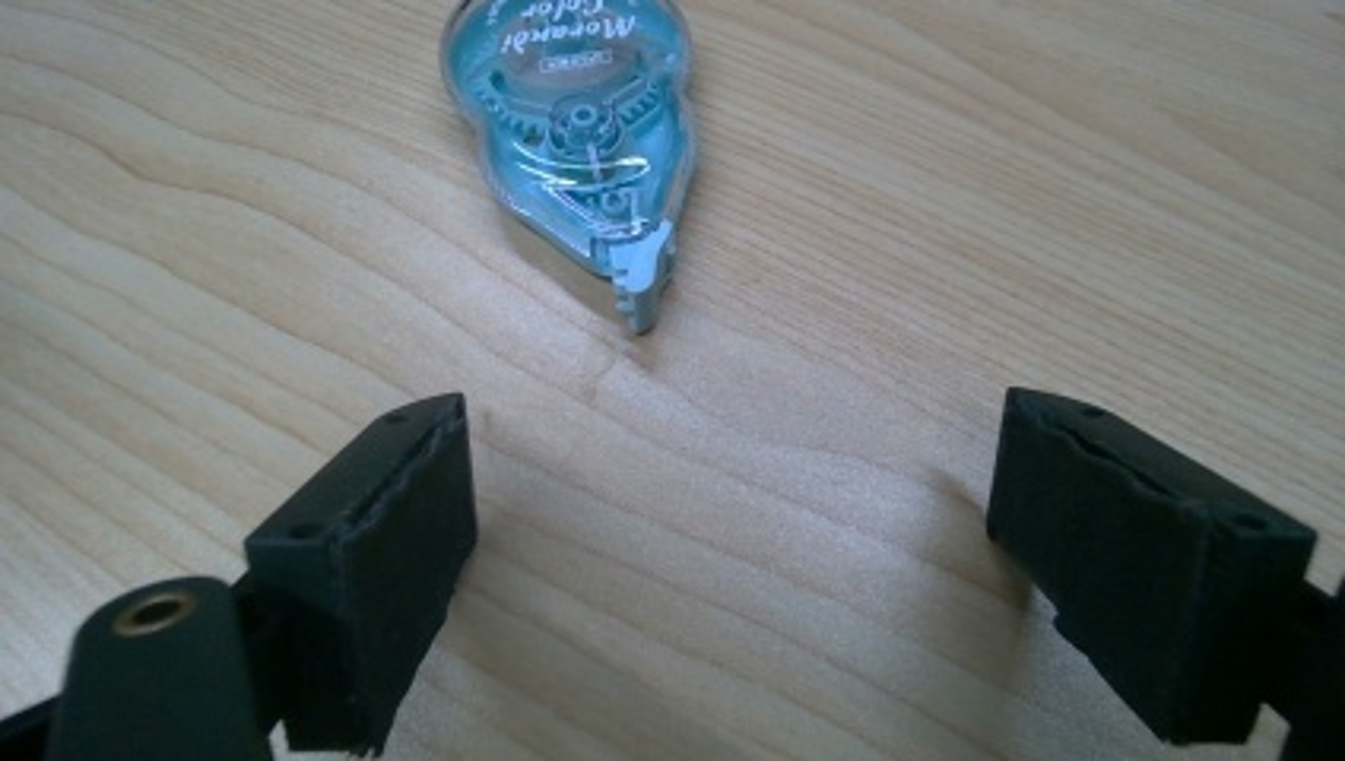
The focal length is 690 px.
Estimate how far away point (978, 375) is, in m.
0.12
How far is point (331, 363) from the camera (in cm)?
11.7
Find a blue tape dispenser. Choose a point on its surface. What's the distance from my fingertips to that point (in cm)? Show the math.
Where the fingertips would meet: at (725, 420), depth ≈ 11.2 cm
Blue tape dispenser: at (575, 128), depth ≈ 12.7 cm
Ahead = object depth - fingertip depth = 12.7 - 11.2 = 1.5 cm
Right of the fingertips ≈ -2.6 cm
Down from the fingertips ≈ -5.3 cm
Total distance = sqrt(ahead^2 + right^2 + down^2) = sqrt(1.5^2 + (-2.6)^2 + (-5.3)^2) = 6.1 cm
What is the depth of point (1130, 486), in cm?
6.5
